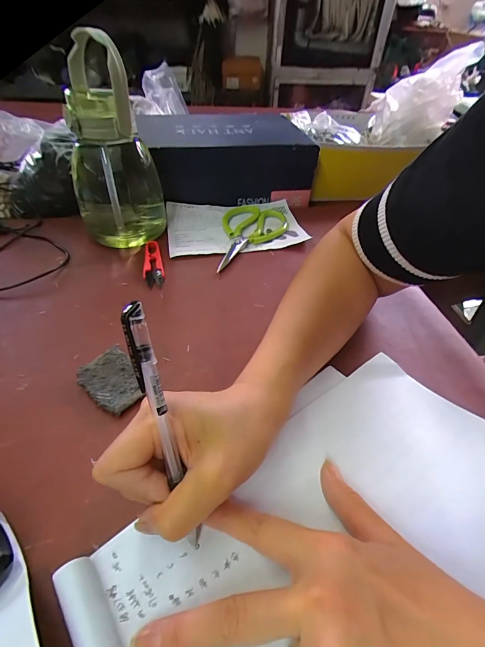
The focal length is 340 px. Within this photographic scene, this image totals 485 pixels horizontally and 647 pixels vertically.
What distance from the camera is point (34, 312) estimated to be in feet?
1.279

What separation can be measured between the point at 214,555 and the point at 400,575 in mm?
110

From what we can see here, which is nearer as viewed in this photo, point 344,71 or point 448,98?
point 448,98

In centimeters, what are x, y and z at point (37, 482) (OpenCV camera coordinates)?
(-15.0, 11.6, 25.0)

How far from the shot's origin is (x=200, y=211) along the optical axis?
0.575 metres

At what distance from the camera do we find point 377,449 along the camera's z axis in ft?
0.886

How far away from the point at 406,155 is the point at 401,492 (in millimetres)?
601

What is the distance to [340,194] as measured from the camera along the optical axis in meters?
0.654

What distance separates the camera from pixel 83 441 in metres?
0.279

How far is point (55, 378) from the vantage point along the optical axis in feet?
1.071

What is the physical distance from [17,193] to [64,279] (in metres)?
0.228

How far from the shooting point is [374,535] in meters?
0.202

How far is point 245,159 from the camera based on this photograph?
55.8 centimetres

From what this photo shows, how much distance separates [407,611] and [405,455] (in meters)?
0.126

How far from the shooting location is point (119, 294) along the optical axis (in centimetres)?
41.8

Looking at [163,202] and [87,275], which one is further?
[163,202]

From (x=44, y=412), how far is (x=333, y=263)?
29.5 cm

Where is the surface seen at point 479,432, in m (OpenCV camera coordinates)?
(0.182, 0.084, 0.264)

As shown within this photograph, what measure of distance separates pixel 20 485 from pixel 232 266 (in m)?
0.324

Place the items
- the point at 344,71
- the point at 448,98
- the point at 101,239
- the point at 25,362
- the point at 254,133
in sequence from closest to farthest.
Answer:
1. the point at 25,362
2. the point at 101,239
3. the point at 254,133
4. the point at 448,98
5. the point at 344,71

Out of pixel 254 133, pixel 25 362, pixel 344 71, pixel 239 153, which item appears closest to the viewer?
pixel 25 362

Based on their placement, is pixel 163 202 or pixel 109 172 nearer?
pixel 109 172

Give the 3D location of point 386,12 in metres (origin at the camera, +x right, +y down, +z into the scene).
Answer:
(0.886, -1.915, 2.114)
